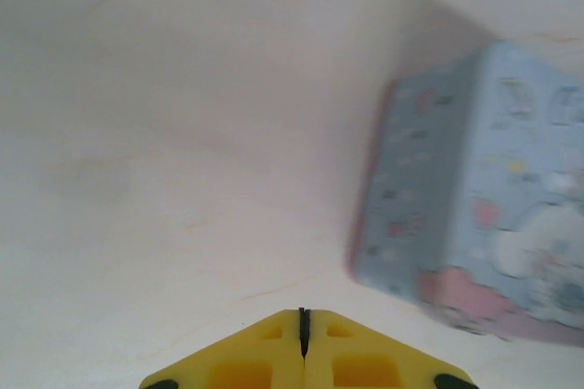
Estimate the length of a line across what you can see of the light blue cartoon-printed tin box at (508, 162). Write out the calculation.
True span: about 12.7 cm
Edge pixels: (488, 333), (522, 51)
Apparent span = sqrt((522 - 488)^2 + (333 - 51)^2) = 284 px
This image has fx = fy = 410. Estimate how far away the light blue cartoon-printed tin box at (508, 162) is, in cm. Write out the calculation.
Distance = focal length * true span / apparent span = 410 * 12.7 / 284 = 18.3 cm
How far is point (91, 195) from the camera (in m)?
0.176
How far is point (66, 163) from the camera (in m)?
0.172
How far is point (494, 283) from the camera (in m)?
0.178
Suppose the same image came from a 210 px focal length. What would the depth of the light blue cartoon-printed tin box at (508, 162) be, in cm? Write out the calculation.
Distance = focal length * true span / apparent span = 210 * 12.7 / 284 = 9.4 cm
